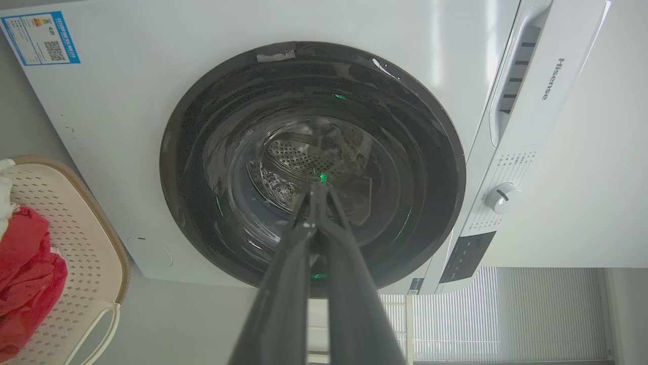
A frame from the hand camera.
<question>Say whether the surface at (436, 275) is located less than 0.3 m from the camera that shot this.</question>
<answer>no</answer>
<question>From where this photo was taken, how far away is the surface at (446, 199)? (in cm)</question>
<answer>approx. 41.1 cm</answer>
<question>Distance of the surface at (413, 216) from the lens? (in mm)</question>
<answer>approx. 435 mm</answer>
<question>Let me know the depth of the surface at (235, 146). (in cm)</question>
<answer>approx. 41.8 cm</answer>
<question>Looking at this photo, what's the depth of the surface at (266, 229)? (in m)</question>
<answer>approx. 0.522 m</answer>
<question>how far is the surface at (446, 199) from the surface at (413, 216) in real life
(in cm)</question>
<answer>approx. 6.1 cm</answer>
